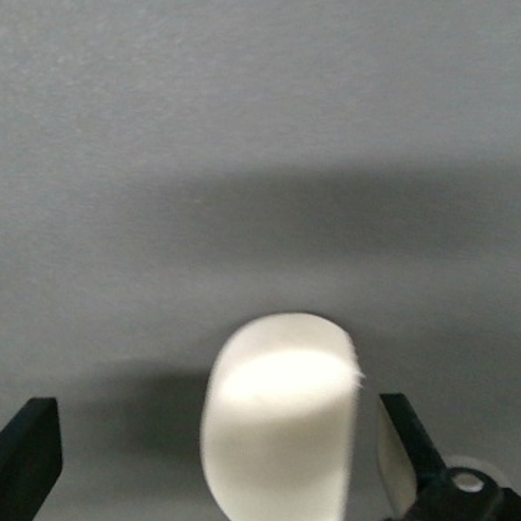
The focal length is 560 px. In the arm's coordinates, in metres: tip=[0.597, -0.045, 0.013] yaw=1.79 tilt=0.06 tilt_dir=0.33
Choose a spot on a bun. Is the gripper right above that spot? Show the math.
Bun: pixel (279, 448)
Going straight down, the gripper lands at: (220, 433)
Error right in the image ≈ 0.017 m
Error up in the image ≈ -0.001 m
Image right, in the arm's axes = (cos(yaw), sin(yaw)) = (cos(1.79), sin(1.79)) = (-0.217, 0.976)
Image up, in the arm's axes = (-sin(yaw), cos(yaw)) = (-0.976, -0.217)
Move = error right * image right + error up * image up = 0.017 * (-0.217, 0.976) + (-0.001) * (-0.976, -0.217) = (-0.003, 0.017) m
Target = tip + move = (0.597, -0.045) + (-0.003, 0.017) = (0.594, -0.028) m
Length of the move = sqrt((-0.003)^2 + 0.017^2) = 0.017 m
Lined up (within 0.02 m)? 0.017 < 0.02, so yes
